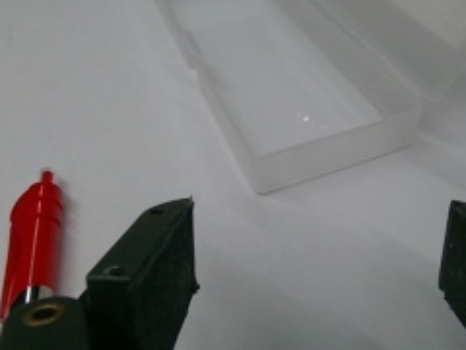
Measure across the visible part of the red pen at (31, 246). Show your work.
Physical size ≈ 1.6 cm
Opposite edges: (9, 244), (59, 249)
Size in pixels = √((59 - 9)² + (249 - 244)²) = 50 px
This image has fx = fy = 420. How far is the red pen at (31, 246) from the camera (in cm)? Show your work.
Depth = focal length · physical size / size in pixels = 420 · 1.6 / 50 = 13.4 cm
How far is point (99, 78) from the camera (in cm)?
20.8
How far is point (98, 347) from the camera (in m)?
0.066
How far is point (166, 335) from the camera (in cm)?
7.7
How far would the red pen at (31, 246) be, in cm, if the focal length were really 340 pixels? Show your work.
Depth = focal length · physical size / size in pixels = 340 · 1.6 / 50 = 10.9 cm
